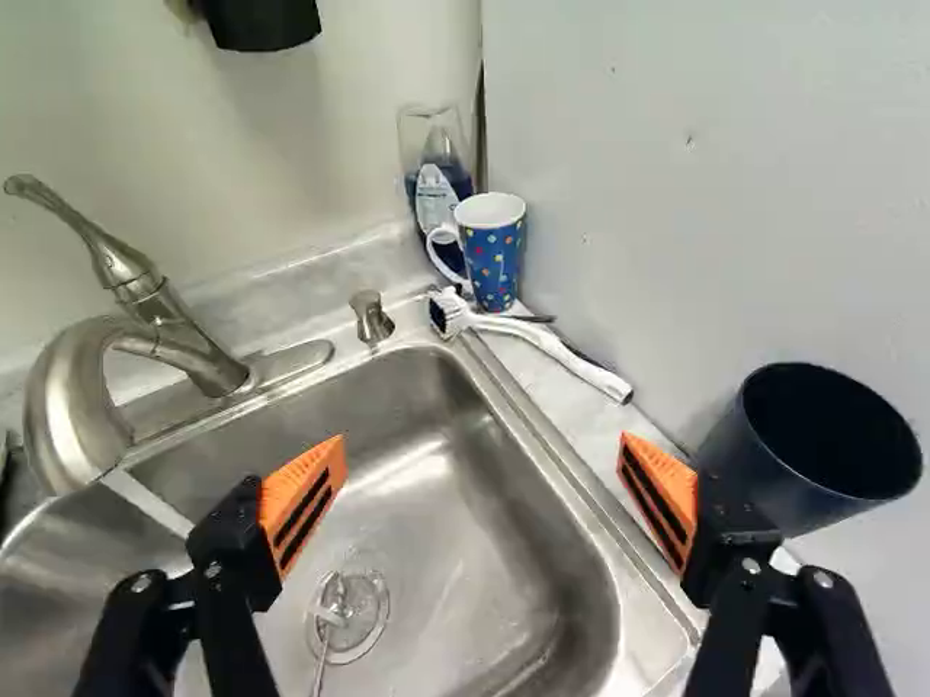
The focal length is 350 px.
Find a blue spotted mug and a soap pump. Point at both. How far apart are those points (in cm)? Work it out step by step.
Blue spotted mug: pixel (494, 262), depth ≈ 43.9 cm
Soap pump: pixel (371, 317), depth ≈ 47.3 cm
Difference across the image ≈ 17.9 cm
Depth difference = 47.3 - 43.9 = 3.4 cm
Distance = √(difference across the image² + depth difference²) = √(17.9² + 3.4²) = 18.2 cm
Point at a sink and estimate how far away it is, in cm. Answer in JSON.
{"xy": [494, 494], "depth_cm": 51.7}
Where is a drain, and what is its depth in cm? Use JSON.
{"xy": [349, 617], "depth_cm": 46.1}
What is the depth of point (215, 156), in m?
0.376
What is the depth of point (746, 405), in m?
0.229
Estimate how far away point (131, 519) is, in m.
0.414
